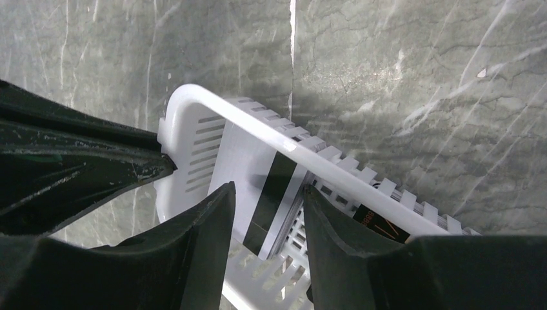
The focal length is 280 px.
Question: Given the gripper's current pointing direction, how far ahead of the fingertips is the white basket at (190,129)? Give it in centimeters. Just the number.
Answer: 2.4

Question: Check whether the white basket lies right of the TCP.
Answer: No

